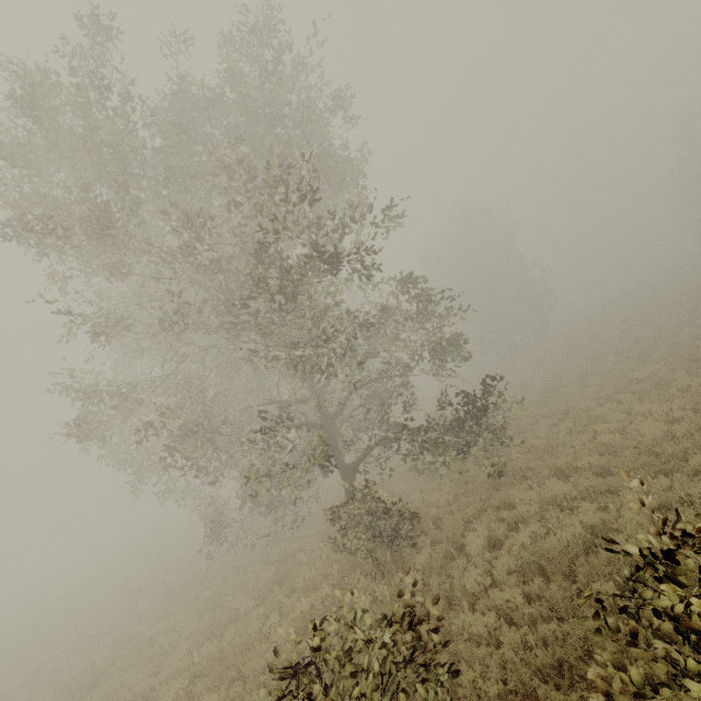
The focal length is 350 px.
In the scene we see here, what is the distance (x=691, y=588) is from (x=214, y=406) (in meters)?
14.2

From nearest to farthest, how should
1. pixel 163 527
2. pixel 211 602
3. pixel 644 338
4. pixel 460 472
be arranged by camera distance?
1. pixel 460 472
2. pixel 211 602
3. pixel 644 338
4. pixel 163 527

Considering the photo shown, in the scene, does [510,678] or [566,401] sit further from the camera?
[566,401]

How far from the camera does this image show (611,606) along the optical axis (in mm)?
5852

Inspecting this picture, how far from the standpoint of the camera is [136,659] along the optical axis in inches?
470

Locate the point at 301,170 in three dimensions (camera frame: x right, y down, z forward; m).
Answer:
(-0.91, -3.37, 6.56)

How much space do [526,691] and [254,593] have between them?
29.7ft

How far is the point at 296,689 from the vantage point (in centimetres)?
383

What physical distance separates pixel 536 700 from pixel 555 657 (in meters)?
0.72

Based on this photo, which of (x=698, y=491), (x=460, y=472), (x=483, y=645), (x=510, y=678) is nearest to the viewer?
(x=510, y=678)

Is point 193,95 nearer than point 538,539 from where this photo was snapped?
No

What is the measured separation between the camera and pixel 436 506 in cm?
1216

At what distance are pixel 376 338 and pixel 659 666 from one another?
11.1 meters

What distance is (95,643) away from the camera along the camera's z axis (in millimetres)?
13750

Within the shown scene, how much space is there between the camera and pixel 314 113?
11242mm

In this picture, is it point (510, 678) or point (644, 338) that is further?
point (644, 338)

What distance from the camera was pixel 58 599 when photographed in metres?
26.9

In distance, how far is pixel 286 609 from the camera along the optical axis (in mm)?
9758

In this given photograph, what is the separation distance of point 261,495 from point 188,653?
5883 mm

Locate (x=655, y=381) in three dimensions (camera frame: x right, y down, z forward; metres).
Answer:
(11.55, 1.18, 13.27)

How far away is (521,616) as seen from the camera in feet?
20.9
